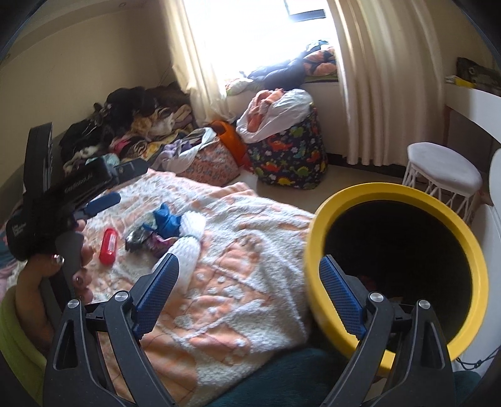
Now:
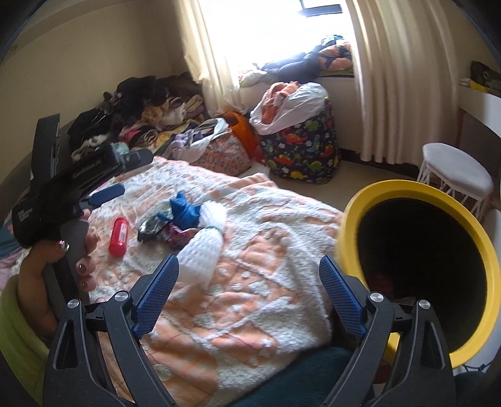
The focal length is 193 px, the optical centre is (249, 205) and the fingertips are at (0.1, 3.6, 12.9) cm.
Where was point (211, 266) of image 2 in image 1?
[188, 272]
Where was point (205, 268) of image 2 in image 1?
[183, 273]
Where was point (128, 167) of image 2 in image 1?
[122, 179]
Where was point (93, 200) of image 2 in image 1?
[88, 209]
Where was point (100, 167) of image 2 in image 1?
[92, 181]
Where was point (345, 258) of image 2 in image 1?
[309, 263]
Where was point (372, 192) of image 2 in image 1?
[344, 196]
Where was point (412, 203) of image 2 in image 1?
[390, 204]
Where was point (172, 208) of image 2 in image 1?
[156, 219]
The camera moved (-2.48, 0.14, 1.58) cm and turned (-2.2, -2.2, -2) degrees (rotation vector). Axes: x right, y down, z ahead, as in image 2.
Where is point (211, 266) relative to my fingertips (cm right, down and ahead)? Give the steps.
In image 1: (188, 272)
Lens distortion: too large to triangulate
Depth by eye: about 20.0 cm
Right of the camera: about -4.1 cm
Down from the camera: about 6.6 cm
Offset = (right, down, depth) - fingertips = (-4.1, 6.6, 20.0) - (0.1, 3.6, 12.9) = (-4.2, 3.0, 7.1) cm
Between the fingers? no
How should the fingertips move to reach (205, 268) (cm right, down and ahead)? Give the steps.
In image 1: (183, 273)
Lens distortion: too large to triangulate
Depth by eye: about 19.5 cm
Right of the camera: about -4.6 cm
Down from the camera: about 6.7 cm
Offset = (right, down, depth) - fingertips = (-4.6, 6.7, 19.5) - (0.1, 3.6, 12.9) = (-4.7, 3.1, 6.6) cm
Between the fingers? no
